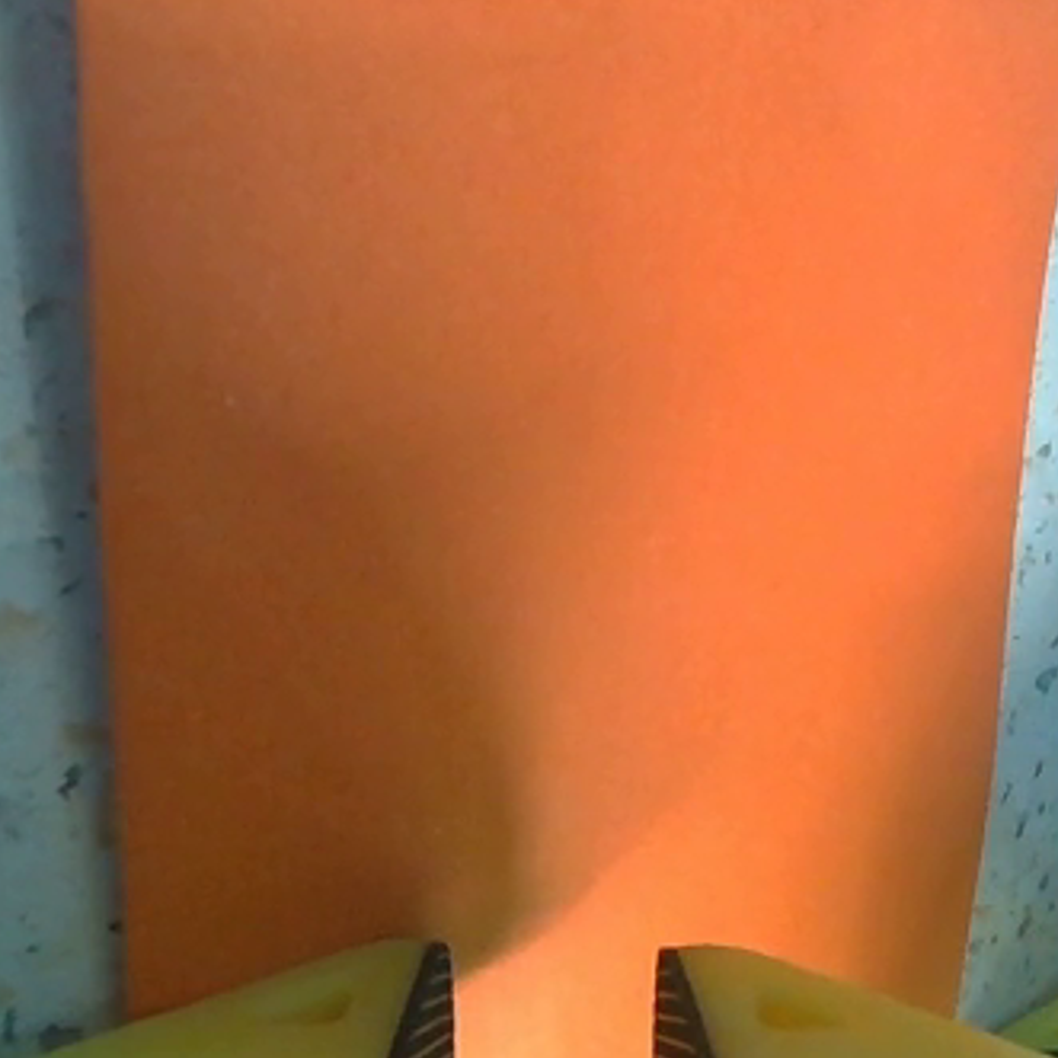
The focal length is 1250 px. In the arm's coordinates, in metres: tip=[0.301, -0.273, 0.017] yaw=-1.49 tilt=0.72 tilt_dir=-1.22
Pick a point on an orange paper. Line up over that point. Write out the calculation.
Orange paper: pixel (576, 193)
Going straight down, the gripper lands at: (497, 959)
Offset right in the image ≈ 0.006 m
Offset up in the image ≈ 0.058 m
Image right, in the arm's axes = (cos(yaw), sin(yaw)) = (cos(-1.49), sin(-1.49)) = (0.081, -0.997)
Image up, in the arm's axes = (-sin(yaw), cos(yaw)) = (0.997, 0.081)
Move = offset right × image right + offset up × image up = 0.006 × (0.081, -0.997) + 0.058 × (0.997, 0.081) = (0.058, -0.001) m
Goal = tip + move = (0.301, -0.273) + (0.058, -0.001) = (0.359, -0.274) m
Length of the move = √(0.058² + (-0.001)²) = 0.058 m
Lined up to begin with (within 0.02 m)? 0.058 ≥ 0.02, so no
